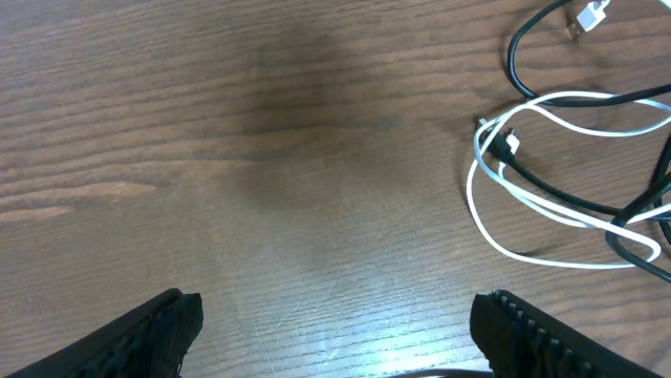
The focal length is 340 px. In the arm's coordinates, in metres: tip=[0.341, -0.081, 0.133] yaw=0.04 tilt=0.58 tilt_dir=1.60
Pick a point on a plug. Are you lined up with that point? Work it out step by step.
Plug: pixel (592, 15)
Going straight down, the gripper lands at: (334, 262)
Offset right in the image ≈ 0.181 m
Offset up in the image ≈ 0.175 m
Image right, in the arm's axes = (cos(yaw), sin(yaw)) = (cos(0.04), sin(0.04)) = (0.999, 0.040)
Image up, in the arm's axes = (-sin(yaw), cos(yaw)) = (-0.040, 0.999)
Move = offset right * image right + offset up * image up = 0.181 * (0.999, 0.040) + 0.175 * (-0.040, 0.999) = (0.174, 0.182) m
Goal = tip + move = (0.341, -0.081) + (0.174, 0.182) = (0.515, 0.101) m
Length of the move = sqrt(0.174^2 + 0.182^2) = 0.252 m
Lined up (within 0.02 m)? 0.252 >= 0.02, so no
